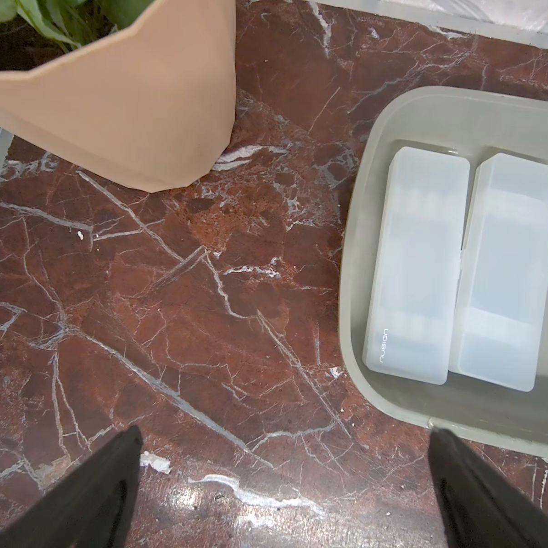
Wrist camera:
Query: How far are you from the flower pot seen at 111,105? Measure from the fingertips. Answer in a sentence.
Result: The Euclidean distance from the gripper fingertips to the flower pot seen at 111,105 is 17.1 cm.
